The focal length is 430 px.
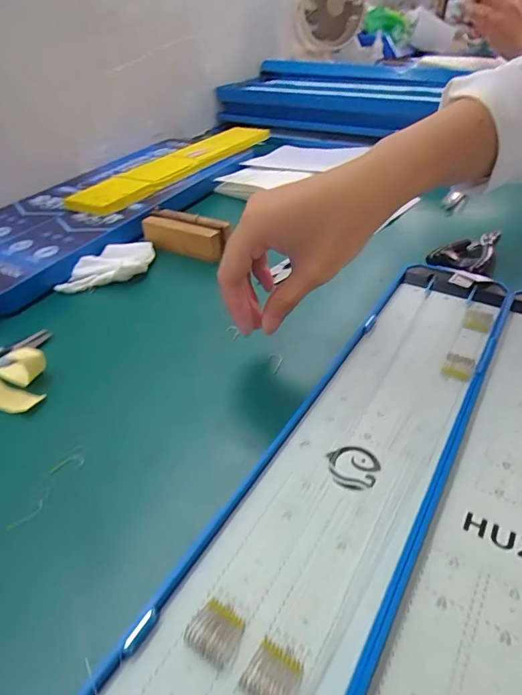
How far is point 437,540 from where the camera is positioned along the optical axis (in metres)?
0.21

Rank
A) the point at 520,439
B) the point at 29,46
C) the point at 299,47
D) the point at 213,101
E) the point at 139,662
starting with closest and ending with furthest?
1. the point at 139,662
2. the point at 520,439
3. the point at 29,46
4. the point at 213,101
5. the point at 299,47

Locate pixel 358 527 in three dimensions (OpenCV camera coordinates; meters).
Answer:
(0.049, 0.091, 0.217)

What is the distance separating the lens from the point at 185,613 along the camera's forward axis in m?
0.19

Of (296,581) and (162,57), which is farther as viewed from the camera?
(162,57)

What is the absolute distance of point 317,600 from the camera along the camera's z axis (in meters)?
0.19

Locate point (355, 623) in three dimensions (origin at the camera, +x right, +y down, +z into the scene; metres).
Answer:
(0.041, 0.119, 0.185)

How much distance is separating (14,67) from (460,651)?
735 mm

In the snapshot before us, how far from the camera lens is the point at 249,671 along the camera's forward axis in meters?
0.17

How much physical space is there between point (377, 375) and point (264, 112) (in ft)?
2.19

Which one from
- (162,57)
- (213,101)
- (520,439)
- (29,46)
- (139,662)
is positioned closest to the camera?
(139,662)

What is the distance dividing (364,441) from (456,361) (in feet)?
0.33

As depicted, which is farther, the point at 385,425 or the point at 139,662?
the point at 385,425

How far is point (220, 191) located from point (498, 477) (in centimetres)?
50.9

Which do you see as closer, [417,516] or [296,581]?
[296,581]

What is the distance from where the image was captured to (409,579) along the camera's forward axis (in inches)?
7.72

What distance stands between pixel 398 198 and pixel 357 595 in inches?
8.27

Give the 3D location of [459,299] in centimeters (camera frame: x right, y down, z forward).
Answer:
(16.8, -4.1, 36.3)

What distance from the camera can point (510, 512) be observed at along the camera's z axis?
0.22 metres

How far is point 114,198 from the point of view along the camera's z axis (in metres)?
0.50

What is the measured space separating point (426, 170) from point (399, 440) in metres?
0.16

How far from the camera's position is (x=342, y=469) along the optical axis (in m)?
0.24

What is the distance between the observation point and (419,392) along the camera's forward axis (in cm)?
28.6
